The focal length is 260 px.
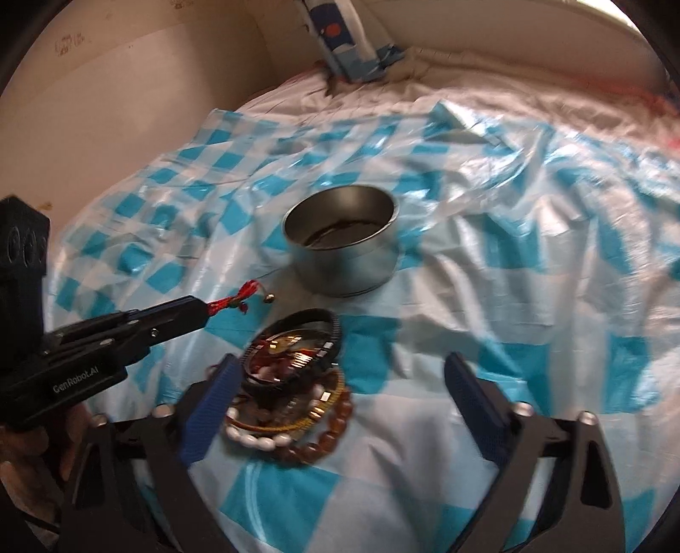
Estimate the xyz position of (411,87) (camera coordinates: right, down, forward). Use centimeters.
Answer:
(21.3, -60.8, 61.2)

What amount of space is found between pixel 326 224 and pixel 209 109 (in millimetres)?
949

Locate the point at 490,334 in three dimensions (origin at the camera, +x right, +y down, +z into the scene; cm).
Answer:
(9.7, 3.2, 14.8)

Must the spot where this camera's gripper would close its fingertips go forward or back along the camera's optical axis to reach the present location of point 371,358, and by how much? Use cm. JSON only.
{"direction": "forward", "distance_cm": 4.1}

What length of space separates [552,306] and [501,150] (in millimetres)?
283

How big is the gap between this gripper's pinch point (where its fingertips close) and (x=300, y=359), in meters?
0.035

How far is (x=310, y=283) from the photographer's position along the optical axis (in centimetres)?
21.9

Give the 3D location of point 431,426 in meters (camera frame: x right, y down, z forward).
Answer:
(0.046, 0.071, 0.114)

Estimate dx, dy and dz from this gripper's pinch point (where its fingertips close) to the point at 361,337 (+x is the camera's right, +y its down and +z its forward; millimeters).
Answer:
(13, 0, 53)

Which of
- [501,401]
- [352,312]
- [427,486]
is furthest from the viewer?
[352,312]

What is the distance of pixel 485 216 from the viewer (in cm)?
19.5

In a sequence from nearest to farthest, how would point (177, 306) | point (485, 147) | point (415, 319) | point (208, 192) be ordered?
point (177, 306) → point (415, 319) → point (485, 147) → point (208, 192)

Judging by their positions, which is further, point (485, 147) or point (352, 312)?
point (485, 147)

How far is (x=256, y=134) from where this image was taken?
0.569 meters

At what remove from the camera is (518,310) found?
148mm

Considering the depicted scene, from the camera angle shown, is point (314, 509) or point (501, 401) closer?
point (501, 401)

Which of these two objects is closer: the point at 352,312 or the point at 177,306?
the point at 177,306

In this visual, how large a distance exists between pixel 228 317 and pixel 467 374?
200 mm

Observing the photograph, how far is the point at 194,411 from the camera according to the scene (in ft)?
0.226

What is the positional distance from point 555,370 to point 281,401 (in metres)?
0.159

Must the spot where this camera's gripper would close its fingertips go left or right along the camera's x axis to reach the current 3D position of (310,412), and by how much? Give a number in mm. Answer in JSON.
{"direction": "left", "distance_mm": 19}

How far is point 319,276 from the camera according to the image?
205 millimetres

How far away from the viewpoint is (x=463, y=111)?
0.380 meters

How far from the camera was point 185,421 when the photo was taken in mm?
64

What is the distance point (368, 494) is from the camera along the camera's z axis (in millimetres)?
96

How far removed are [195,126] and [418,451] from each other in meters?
1.096

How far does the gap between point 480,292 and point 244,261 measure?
233mm
